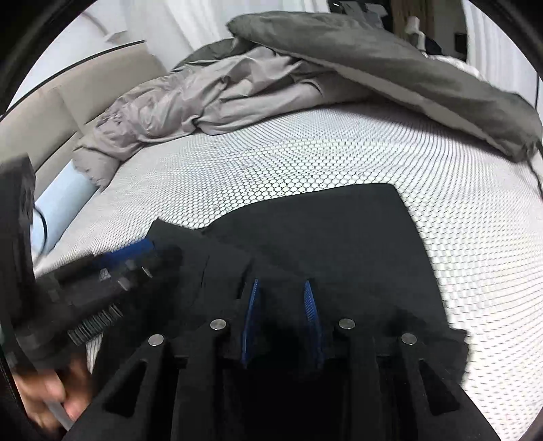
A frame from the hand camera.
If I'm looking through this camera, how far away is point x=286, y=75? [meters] About 0.325 m.
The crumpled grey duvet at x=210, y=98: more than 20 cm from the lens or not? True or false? True.
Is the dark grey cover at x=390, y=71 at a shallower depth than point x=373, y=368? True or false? False.
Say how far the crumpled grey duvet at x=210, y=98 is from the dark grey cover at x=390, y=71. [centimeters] 37.1 cm
